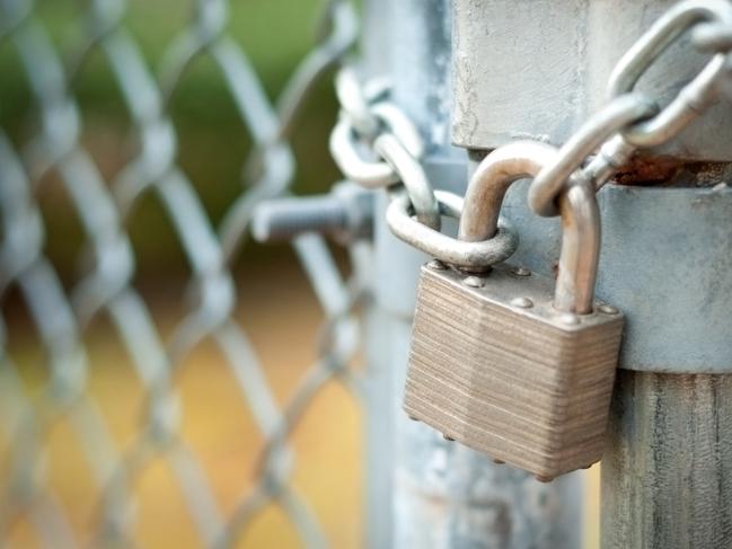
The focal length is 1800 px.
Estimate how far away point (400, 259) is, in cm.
43.7
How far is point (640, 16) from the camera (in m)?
0.328
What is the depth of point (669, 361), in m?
0.336
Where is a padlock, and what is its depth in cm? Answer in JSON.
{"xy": [519, 335], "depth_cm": 33.6}
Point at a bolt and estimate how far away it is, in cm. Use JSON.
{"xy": [316, 215], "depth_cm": 50.3}
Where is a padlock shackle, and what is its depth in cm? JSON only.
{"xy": [569, 209], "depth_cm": 32.6}
